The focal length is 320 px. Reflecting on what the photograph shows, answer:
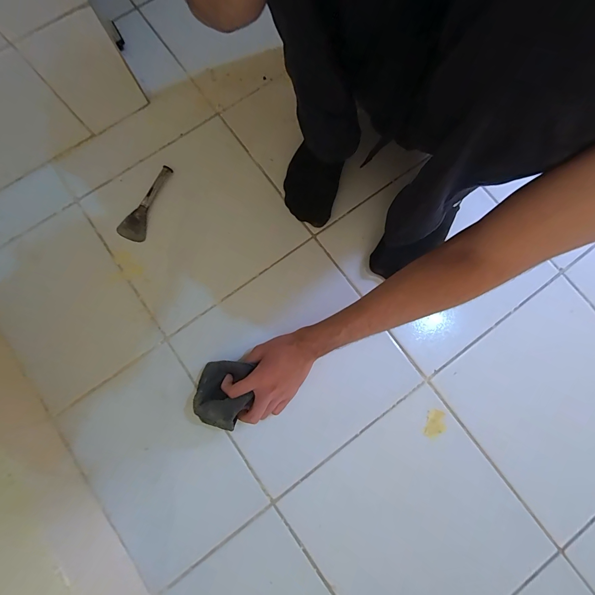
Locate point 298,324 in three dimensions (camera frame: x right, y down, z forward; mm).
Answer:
(1, 45, 535)

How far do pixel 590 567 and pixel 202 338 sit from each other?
3.109 ft

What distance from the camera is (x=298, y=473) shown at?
19.01 inches

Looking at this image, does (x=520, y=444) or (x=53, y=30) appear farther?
(x=520, y=444)

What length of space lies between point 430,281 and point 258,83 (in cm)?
50.5

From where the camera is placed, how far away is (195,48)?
0.691 m

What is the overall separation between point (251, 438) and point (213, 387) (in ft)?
0.337

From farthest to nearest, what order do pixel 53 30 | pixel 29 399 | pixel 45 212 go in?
1. pixel 45 212
2. pixel 29 399
3. pixel 53 30

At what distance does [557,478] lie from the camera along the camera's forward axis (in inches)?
20.57

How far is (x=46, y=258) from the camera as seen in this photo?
0.563 m

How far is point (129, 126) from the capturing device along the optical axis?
0.588m

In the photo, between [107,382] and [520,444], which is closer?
[107,382]

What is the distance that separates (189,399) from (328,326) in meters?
0.248

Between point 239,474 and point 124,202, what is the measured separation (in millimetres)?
486

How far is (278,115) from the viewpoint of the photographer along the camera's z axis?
59.7 centimetres

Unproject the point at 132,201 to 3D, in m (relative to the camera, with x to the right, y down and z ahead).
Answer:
(-0.283, -0.166, 0.556)

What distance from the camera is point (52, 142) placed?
1.810 feet

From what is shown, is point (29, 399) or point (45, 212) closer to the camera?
point (29, 399)

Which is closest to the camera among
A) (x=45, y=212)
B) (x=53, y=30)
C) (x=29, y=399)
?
(x=53, y=30)

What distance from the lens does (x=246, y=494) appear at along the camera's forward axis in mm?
478

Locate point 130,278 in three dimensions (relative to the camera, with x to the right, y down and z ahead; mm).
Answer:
(-278, -32, 537)

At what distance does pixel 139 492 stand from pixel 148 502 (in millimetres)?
20

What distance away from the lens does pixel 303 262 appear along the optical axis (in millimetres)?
551
